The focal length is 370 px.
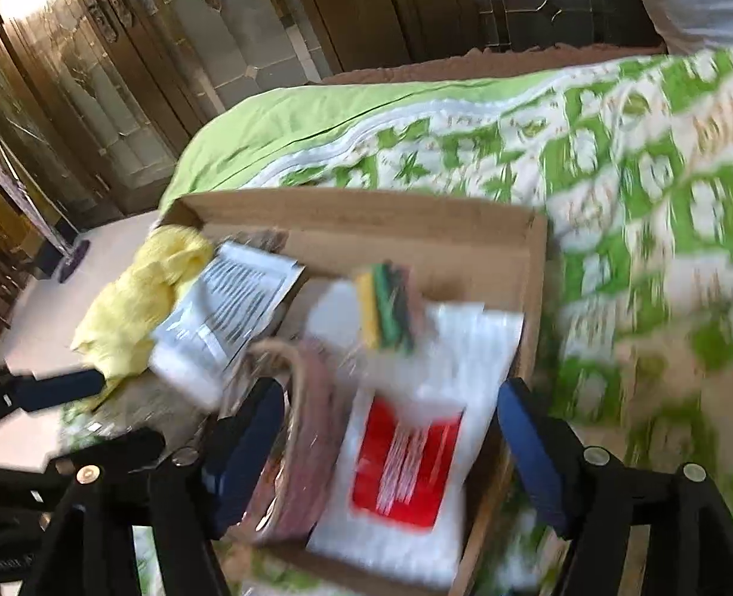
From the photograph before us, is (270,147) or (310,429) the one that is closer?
(310,429)

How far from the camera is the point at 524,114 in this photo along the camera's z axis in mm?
208

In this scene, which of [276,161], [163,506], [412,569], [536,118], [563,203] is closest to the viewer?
[163,506]

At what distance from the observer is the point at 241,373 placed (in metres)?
0.183

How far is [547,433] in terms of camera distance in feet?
0.258

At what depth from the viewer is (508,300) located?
19.2 centimetres

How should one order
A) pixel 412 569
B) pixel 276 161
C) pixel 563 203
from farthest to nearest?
pixel 276 161, pixel 563 203, pixel 412 569

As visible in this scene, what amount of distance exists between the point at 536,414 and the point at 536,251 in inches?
4.23

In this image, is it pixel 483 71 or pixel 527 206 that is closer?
pixel 527 206

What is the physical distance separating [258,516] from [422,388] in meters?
0.094

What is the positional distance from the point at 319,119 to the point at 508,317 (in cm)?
23.7

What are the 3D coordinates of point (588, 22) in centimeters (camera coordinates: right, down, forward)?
(51.5, -65.2, 56.4)

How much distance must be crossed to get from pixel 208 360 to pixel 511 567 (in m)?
0.195

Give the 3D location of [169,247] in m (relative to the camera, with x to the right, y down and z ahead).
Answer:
(-0.130, -0.032, 0.215)

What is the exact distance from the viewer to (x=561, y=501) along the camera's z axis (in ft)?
0.198

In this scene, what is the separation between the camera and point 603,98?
14.7 centimetres

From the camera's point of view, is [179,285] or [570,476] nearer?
[570,476]

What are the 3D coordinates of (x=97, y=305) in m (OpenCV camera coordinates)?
(-0.198, 0.008, 0.216)

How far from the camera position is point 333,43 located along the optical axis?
784mm

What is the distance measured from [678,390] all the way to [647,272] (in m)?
0.064

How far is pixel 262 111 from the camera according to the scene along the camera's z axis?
0.314 meters

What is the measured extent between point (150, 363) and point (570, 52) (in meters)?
0.561

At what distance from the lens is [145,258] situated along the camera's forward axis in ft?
0.696
